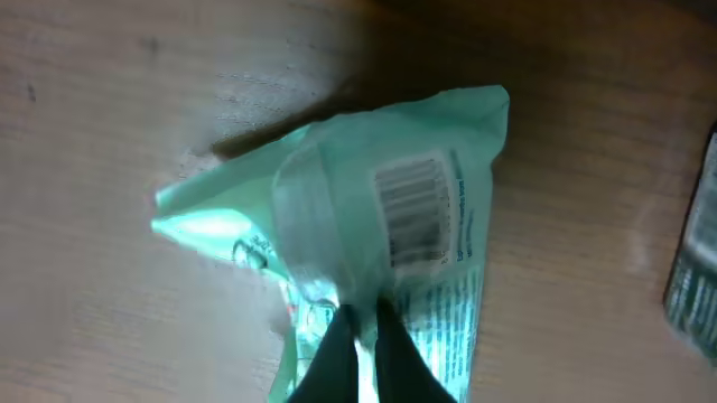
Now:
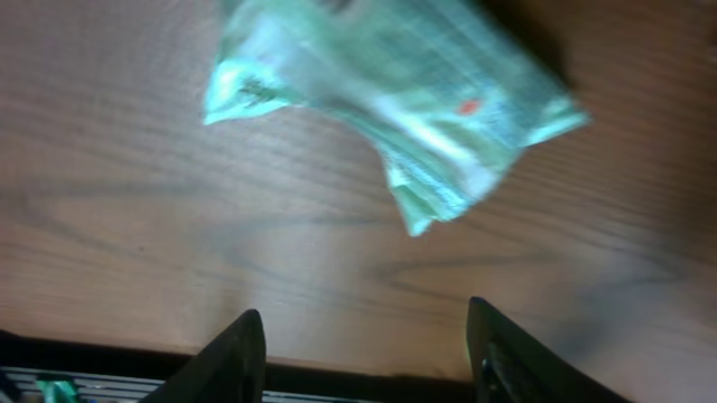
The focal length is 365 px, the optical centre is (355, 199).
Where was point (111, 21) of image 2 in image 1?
[57, 302]
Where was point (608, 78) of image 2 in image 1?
[549, 339]
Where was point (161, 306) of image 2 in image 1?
out of view
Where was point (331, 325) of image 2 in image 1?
out of view
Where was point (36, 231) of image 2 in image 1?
out of view
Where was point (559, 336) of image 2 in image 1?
out of view
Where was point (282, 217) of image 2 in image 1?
out of view
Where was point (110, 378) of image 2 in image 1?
out of view
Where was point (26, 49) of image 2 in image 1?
out of view
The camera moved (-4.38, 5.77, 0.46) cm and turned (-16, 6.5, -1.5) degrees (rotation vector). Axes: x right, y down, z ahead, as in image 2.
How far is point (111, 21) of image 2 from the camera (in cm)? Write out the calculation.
Same point in image 1: (57, 302)
Lens distortion: small
Without the rotation = (57, 302) rotated by (16, -6.5, 1.5) degrees = (-7, 194)
Disparity in y = 194 - 21 = 173 px
Pixels from centre = 194 - 199 = -5 px
Depth = (focal length * move down - pixels from centre * move ahead) / disparity = (365 * 5.77 - (-5) * 0.46) / 173 = (2106.05 - (-2.3)) / 173 = 2108.35 / 173 = 12.2 cm
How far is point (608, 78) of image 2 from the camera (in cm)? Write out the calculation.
Same point in image 1: (549, 339)
Lens distortion: small
Without the rotation = (549, 339) rotated by (16, -6.5, 1.5) degrees = (486, 231)
Disparity in y = 231 - 78 = 153 px
Pixels from centre = 231 - 199 = 32 px
Depth = (focal length * move down - pixels from centre * move ahead) / disparity = (365 * 5.77 - 32 * 0.46) / 153 = (2106.05 - 14.72) / 153 = 2091.33 / 153 = 13.7 cm
